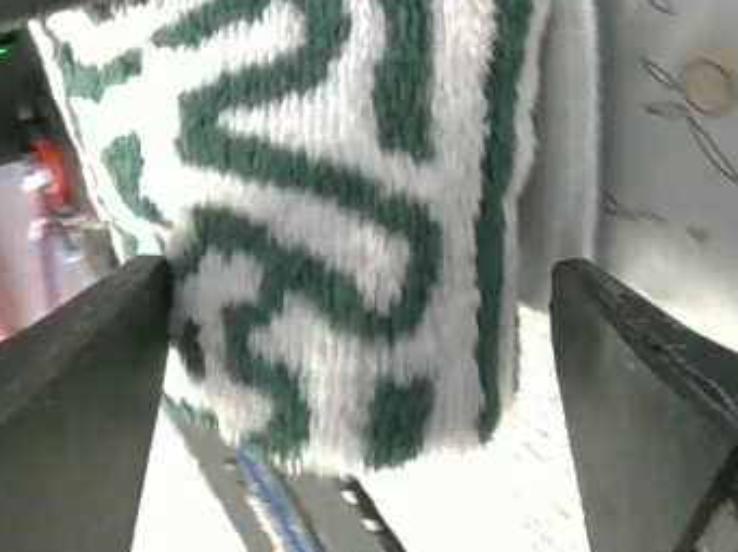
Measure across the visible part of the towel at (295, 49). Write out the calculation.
True size: about 7.8 cm
Edge pixels: (46, 54), (540, 46)
Apparent size = sqrt((540 - 46)^2 + (54 - 46)^2) = 494 px
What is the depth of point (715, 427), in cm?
8.0
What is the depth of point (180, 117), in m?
0.135
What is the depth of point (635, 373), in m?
0.103
